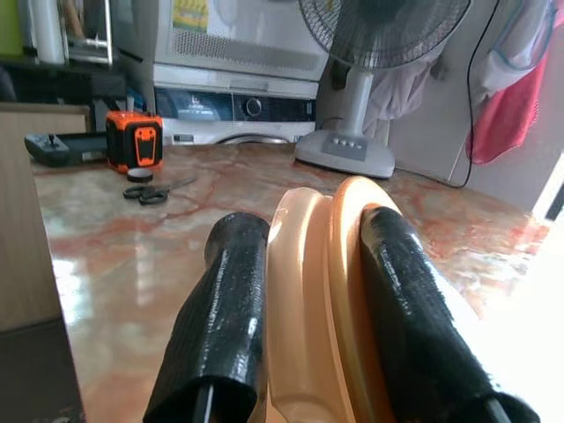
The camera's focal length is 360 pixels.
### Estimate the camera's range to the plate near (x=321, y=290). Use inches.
3.1 inches

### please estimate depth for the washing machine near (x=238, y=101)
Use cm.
97.2 centimeters

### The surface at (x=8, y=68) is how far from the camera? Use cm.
79.6 centimeters

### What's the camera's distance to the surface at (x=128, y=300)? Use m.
0.316 meters

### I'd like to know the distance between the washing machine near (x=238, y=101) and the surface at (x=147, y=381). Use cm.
83.3 centimeters

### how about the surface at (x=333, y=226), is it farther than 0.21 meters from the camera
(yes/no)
no

